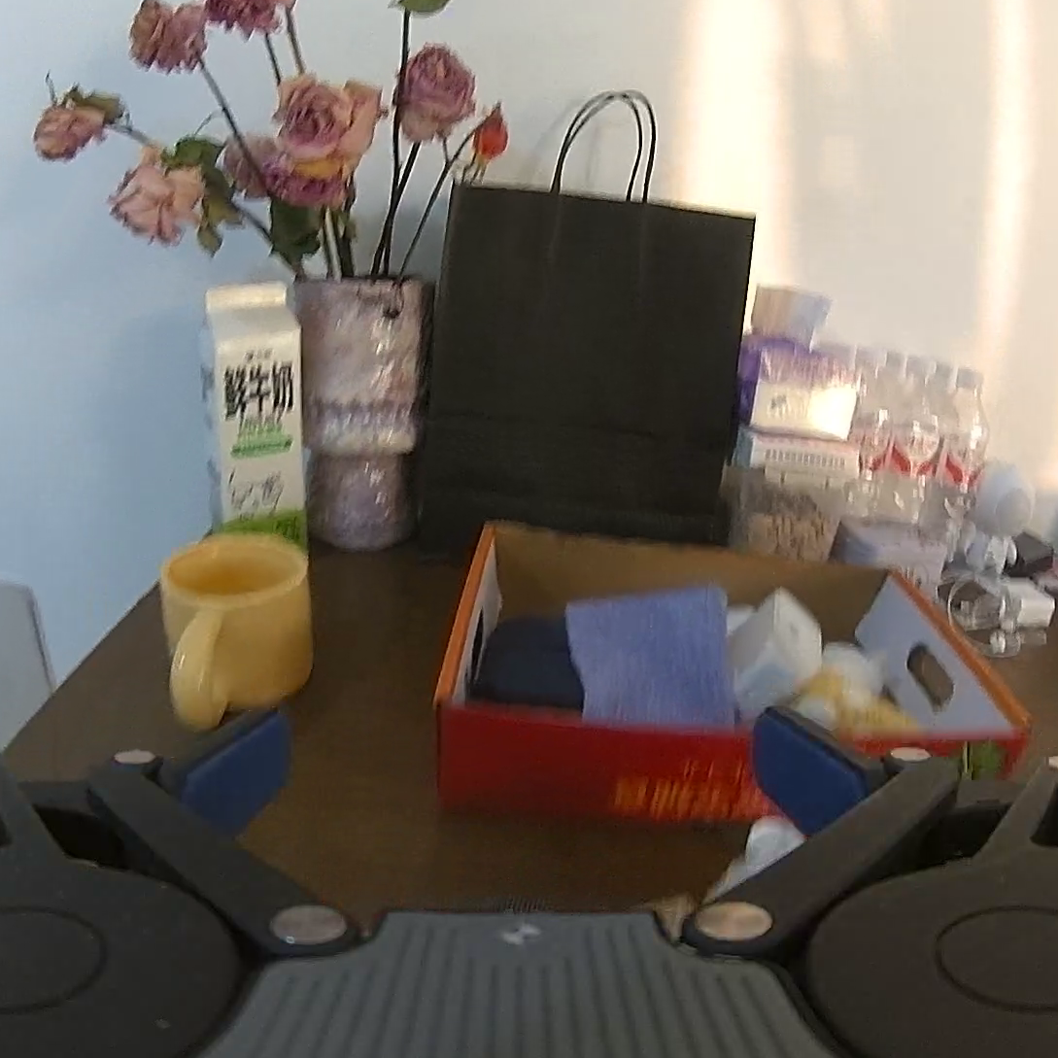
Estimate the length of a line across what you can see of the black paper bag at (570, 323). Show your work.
Physical size ~ 25.2 cm
Edge pixels: (434, 309), (739, 341)
Apparent size = sqrt((739 - 434)**2 + (341 - 309)**2) = 307 px
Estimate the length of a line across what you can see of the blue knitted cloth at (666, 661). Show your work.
Physical size ~ 8.7 cm
Edge pixels: (577, 669), (727, 656)
Apparent size = sqrt((727 - 577)**2 + (669 - 656)**2) = 151 px
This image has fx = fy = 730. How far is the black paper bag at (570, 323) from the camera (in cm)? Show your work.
Distance from the camera = focal length * physical size / apparent size = 730 * 25.2 / 307 = 59.9 cm
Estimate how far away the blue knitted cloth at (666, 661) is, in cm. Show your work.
Distance from the camera = focal length * physical size / apparent size = 730 * 8.7 / 151 = 42.1 cm
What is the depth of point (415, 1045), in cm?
4.4
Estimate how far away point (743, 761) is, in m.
0.331
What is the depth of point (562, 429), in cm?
60.6
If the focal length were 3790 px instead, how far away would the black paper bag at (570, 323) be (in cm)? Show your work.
Distance from the camera = focal length * physical size / apparent size = 3790 * 25.2 / 307 = 311.1 cm
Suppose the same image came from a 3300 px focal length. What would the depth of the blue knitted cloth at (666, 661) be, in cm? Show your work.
Distance from the camera = focal length * physical size / apparent size = 3300 * 8.7 / 151 = 190.1 cm
